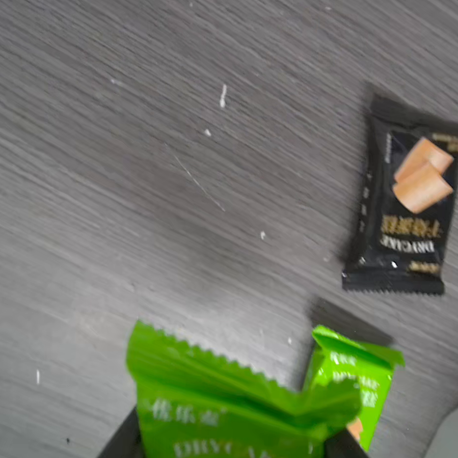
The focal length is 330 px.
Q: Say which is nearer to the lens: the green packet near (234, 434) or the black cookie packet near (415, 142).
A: the green packet
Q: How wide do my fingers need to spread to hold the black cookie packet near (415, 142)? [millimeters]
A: approximately 45 millimeters
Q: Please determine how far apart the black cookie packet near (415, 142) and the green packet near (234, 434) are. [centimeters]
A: approximately 15.1 centimeters
